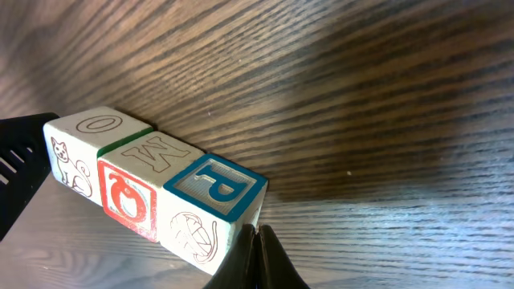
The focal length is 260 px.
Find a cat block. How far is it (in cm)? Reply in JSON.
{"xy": [86, 133], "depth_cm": 10.8}
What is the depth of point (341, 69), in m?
0.08
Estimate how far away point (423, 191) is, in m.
0.08
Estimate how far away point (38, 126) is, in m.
0.12
